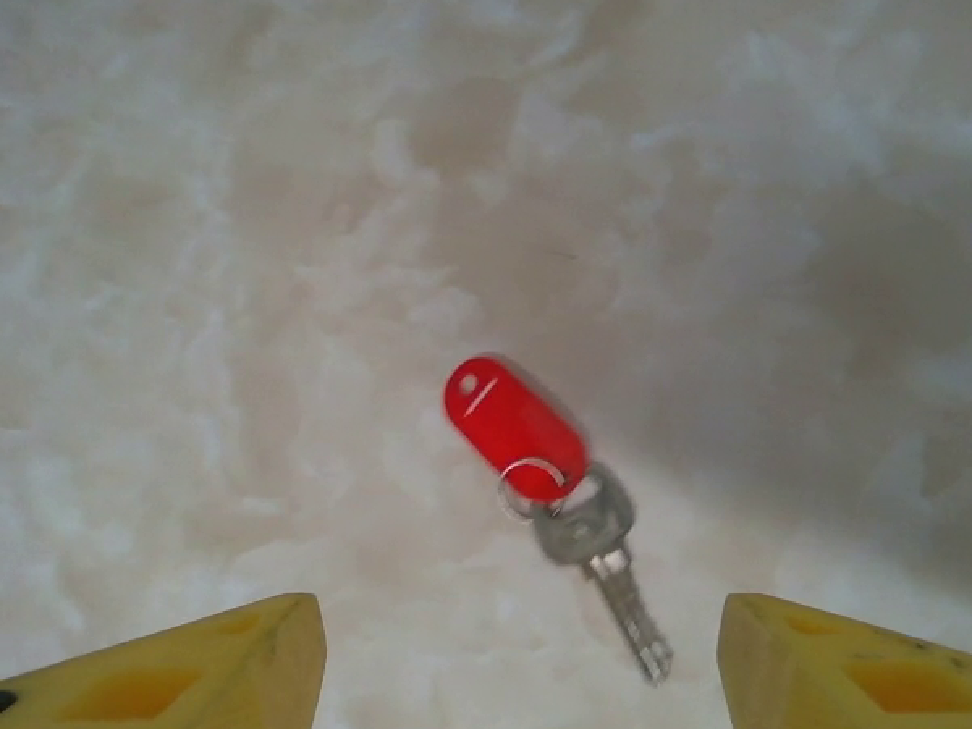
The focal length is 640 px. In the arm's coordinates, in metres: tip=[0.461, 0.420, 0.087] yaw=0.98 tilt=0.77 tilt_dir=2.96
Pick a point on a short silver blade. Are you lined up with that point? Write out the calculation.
Short silver blade: at (615, 581)
Where the gripper would land if it went straight down: (624, 591)
Gap right in the picture ≈ -0.003 m
Gap up in the picture ≈ 0.002 m
Picture right, in the arm's axes = (cos(yaw), sin(yaw)) = (cos(0.98), sin(0.98)) = (0.557, 0.830)
Picture up, in the arm's axes = (-sin(yaw), cos(yaw)) = (-0.830, 0.557)
Move = gap right * picture right + gap up * picture up = -0.003 * (0.557, 0.830) + 0.002 * (-0.830, 0.557) = (-0.003, -0.001) m
New position = tip + move = (0.461, 0.420) + (-0.003, -0.001) = (0.458, 0.419) m
Length of the move = sqrt((-0.003)^2 + (-0.001)^2) = 0.003 m
Lined up (within 0.02 m)? 0.003 < 0.02, so yes
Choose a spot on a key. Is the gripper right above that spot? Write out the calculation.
Key: at (515, 419)
Where the gripper would land if it went straight down: (624, 591)
Gap right in the picture ≈ -0.026 m
Gap up in the picture ≈ 0.044 m
Picture right, in the arm's axes = (cos(yaw), sin(yaw)) = (cos(0.98), sin(0.98)) = (0.557, 0.830)
Picture up, in the arm's axes = (-sin(yaw), cos(yaw)) = (-0.830, 0.557)
Move = gap right * picture right + gap up * picture up = -0.026 * (0.557, 0.830) + 0.044 * (-0.830, 0.557) = (-0.051, 0.003) m
New position = tip + move = (0.461, 0.420) + (-0.051, 0.003) = (0.410, 0.423) m
Length of the move = sqrt((-0.051)^2 + 0.003^2) = 0.051 m
Lined up (within 0.02 m)? 0.051 >= 0.02, so no
